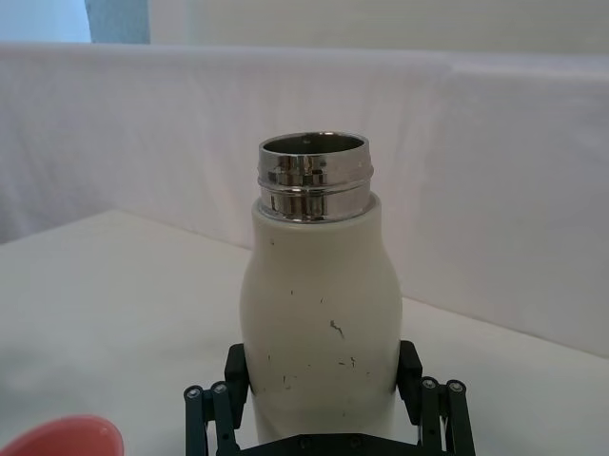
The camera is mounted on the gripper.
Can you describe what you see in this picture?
A cream-coloured bottle with an open, shiny metal neck stands between my black gripper fingers, with a white surface around it and part of a red object at the lower left.
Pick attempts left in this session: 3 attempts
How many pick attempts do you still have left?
I have 3 attempts left.
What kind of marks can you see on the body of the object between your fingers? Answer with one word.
Scratches
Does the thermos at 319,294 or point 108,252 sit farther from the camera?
Point 108,252
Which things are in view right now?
A cream bottle, black gripper fingers, part of a rounded red object, a white surface and a pale wall-like backdrop.
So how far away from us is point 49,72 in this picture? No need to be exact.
~71 centimetres
